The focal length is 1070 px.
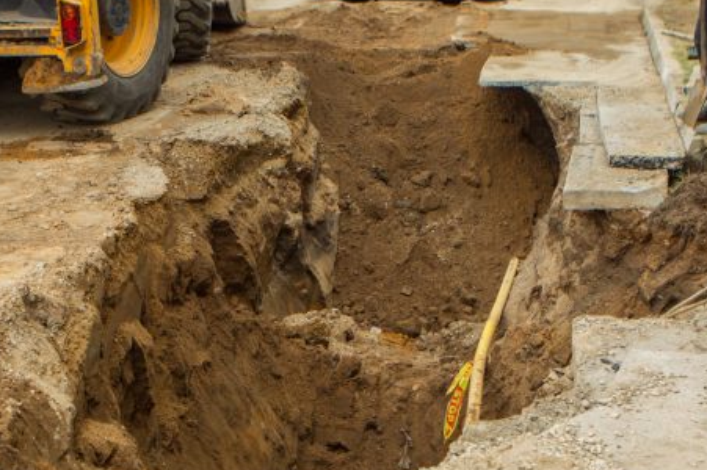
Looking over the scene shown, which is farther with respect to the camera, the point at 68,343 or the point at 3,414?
the point at 68,343

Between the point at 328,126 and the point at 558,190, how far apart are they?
2296mm

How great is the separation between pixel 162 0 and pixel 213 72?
1.10m

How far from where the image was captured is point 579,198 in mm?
6596

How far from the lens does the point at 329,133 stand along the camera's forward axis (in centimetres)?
913

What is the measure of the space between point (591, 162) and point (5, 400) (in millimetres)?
4584

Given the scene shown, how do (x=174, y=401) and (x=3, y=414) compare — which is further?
(x=174, y=401)

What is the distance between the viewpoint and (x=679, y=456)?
12.1 feet

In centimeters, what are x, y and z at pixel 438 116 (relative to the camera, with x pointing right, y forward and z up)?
(72, 938, 101)

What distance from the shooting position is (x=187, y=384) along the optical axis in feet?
17.7

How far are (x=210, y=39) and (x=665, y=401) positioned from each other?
23.6 feet

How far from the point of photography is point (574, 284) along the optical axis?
654 cm

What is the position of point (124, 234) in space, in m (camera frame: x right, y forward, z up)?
(-1.09, 5.07, 0.00)

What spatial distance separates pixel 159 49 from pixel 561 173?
307 cm

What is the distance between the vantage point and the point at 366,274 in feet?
27.8

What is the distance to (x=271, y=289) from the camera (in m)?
7.15

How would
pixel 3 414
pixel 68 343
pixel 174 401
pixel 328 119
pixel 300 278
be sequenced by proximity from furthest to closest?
pixel 328 119, pixel 300 278, pixel 174 401, pixel 68 343, pixel 3 414

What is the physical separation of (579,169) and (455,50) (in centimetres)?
342

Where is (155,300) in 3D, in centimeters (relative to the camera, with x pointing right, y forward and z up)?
(-99, 533, -33)

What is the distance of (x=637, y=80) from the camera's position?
347 inches

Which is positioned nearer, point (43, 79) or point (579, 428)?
point (579, 428)

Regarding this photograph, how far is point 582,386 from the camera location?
435cm

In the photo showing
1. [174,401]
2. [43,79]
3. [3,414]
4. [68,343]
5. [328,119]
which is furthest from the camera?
[328,119]
